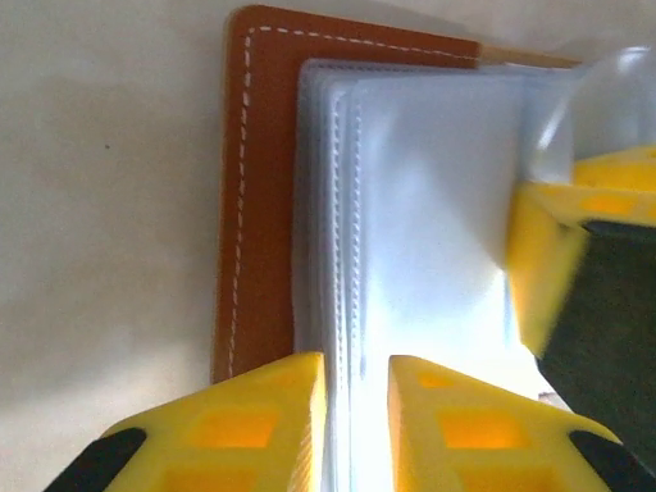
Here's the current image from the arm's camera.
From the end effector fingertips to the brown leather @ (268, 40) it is 6.5 centimeters.
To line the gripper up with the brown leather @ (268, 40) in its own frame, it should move 1.7 centimeters left and 5.7 centimeters up.
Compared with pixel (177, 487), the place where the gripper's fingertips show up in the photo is higher.
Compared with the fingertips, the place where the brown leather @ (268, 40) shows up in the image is higher.
